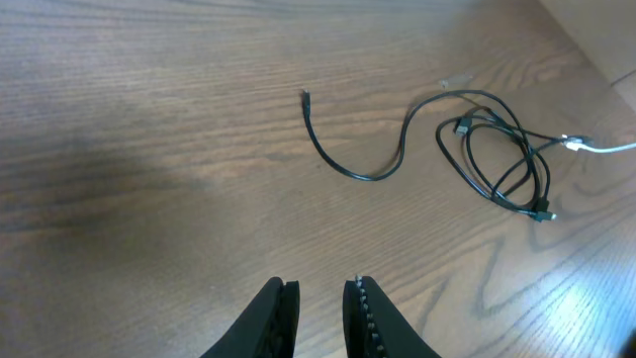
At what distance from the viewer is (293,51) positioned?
1.321 ft

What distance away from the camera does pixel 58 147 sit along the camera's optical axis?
10.20 inches

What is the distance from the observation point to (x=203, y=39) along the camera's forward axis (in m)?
0.359

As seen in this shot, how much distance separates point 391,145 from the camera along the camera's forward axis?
39.6cm

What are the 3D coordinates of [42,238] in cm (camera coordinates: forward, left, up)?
(23.1, 19.3, -4.2)

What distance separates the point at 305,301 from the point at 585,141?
1.981ft

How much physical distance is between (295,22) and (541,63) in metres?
0.530

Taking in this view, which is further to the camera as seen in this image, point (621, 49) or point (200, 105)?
point (621, 49)

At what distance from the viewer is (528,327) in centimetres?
35.3

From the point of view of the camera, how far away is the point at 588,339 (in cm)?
37.8

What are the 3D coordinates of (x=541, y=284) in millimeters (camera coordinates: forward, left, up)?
(388, -269, -127)

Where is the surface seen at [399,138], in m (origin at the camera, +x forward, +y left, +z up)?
(0.406, -0.101, 0.051)

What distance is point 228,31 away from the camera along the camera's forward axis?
1.238 feet

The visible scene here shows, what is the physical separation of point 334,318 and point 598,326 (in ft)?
1.153

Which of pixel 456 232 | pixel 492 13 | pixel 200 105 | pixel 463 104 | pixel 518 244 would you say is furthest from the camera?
pixel 492 13

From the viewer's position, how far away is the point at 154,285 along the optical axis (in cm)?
24.3

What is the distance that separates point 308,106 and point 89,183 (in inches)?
8.63

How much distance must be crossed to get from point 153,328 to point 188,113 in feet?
0.613

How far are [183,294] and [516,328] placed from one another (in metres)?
0.338

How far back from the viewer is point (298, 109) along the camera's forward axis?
36.6 centimetres

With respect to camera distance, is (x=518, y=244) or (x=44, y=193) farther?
(x=518, y=244)

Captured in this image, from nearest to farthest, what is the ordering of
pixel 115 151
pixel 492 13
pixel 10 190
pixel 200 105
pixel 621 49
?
pixel 10 190
pixel 115 151
pixel 200 105
pixel 492 13
pixel 621 49

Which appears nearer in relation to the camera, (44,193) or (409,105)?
(44,193)
